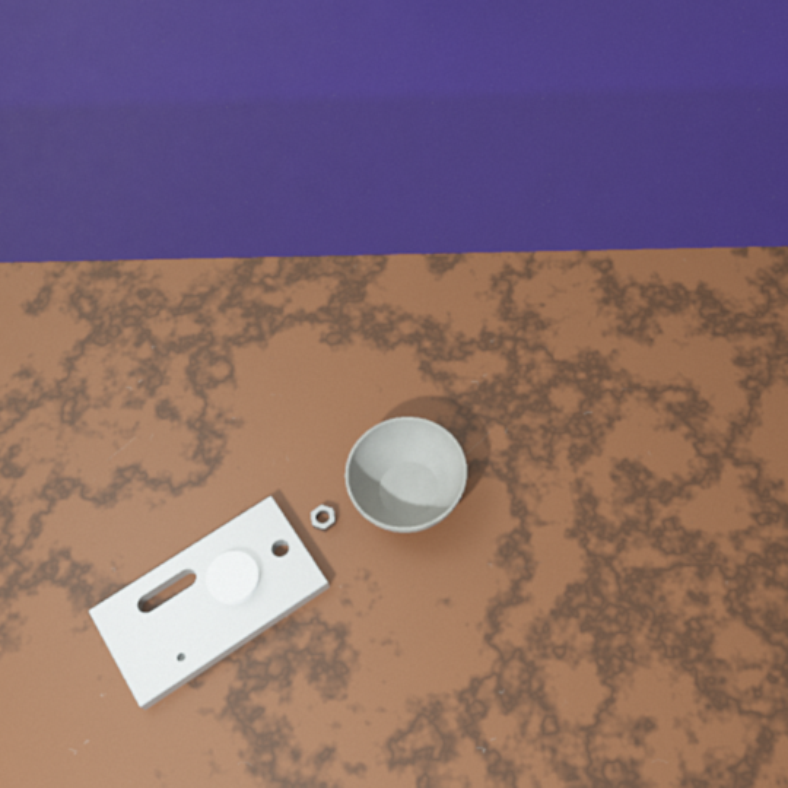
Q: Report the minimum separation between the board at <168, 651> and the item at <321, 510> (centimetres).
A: approximately 1.4 centimeters
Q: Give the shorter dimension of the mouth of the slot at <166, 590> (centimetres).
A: approximately 1.4 centimeters
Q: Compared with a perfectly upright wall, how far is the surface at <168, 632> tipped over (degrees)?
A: approximately 90°
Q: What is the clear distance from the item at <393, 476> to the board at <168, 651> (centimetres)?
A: approximately 4.7 centimeters
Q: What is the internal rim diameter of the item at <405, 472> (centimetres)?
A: approximately 8.3 centimeters
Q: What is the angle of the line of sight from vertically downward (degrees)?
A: approximately 27°
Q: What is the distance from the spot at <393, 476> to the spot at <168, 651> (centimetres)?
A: approximately 19.9 centimeters
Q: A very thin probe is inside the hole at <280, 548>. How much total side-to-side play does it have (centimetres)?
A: approximately 1.4 centimeters
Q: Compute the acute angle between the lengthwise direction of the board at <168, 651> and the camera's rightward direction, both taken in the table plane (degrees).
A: approximately 33°
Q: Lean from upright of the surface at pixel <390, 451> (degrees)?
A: approximately 43°
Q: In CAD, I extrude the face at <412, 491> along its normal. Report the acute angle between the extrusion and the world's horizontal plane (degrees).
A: approximately 90°
